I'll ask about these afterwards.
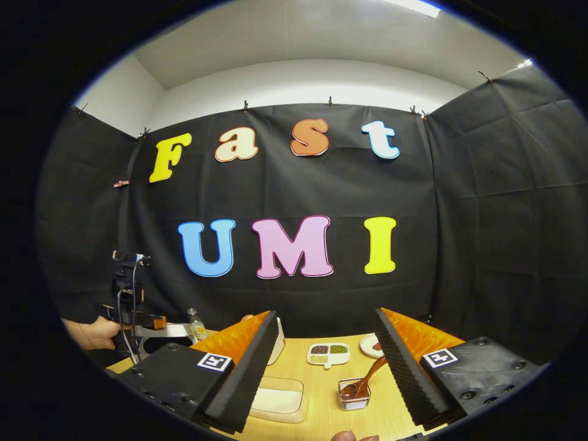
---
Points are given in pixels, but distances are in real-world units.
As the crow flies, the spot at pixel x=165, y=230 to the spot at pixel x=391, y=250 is 46 inches.
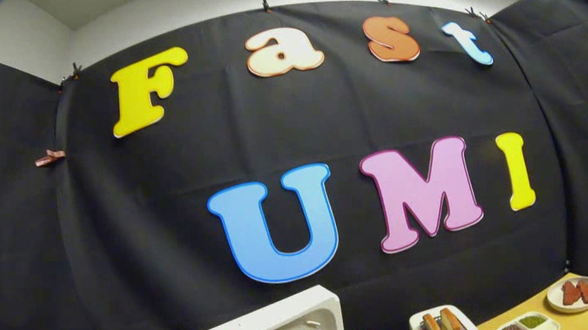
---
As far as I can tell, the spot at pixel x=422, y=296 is 24 inches from the camera.
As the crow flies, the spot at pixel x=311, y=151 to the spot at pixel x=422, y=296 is 22 inches.
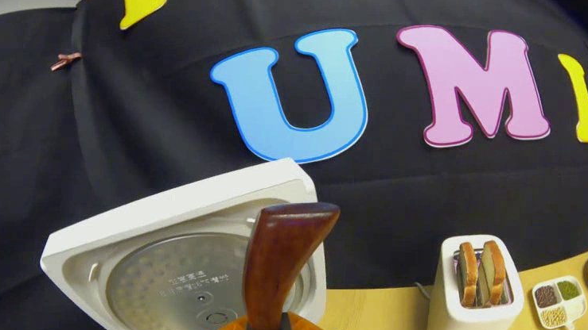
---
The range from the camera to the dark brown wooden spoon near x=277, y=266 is 3 inches.
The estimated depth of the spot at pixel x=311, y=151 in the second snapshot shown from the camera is 29 inches.
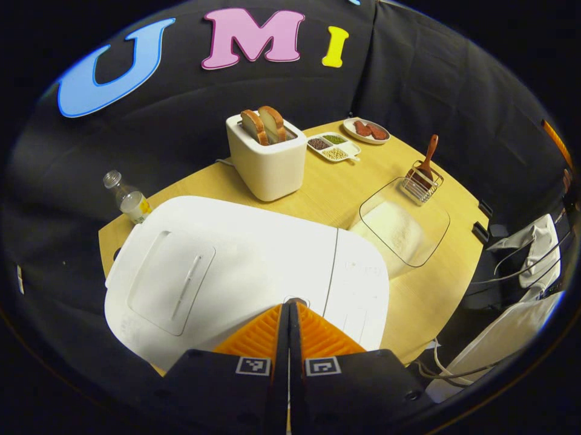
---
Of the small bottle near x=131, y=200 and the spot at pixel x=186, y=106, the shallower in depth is the small bottle near x=131, y=200.
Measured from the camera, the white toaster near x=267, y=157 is 13 inches away.
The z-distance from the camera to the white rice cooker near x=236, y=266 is 6 inches.
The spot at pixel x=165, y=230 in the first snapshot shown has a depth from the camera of 35 inches.
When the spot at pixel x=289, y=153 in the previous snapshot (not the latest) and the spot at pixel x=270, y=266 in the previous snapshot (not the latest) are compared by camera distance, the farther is the spot at pixel x=289, y=153 in the previous snapshot (not the latest).
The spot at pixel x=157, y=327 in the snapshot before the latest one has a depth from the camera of 7 inches.
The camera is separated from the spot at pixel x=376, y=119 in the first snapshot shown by 39 inches.
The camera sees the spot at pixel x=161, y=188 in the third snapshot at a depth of 22 inches.
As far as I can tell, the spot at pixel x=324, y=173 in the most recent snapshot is 21 inches from the camera.
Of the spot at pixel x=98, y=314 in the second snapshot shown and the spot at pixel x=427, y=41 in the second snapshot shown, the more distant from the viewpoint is the spot at pixel x=427, y=41 in the second snapshot shown.
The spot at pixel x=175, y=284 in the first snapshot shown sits 35 inches from the camera.
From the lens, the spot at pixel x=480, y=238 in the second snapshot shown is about 25 inches away.
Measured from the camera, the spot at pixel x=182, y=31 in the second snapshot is 33 inches away.
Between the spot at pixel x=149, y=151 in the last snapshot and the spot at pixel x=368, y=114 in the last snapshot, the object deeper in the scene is the spot at pixel x=368, y=114 in the last snapshot.
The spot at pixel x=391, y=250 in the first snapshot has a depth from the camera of 34 inches.
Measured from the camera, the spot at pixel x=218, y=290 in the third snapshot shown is 7 inches away.
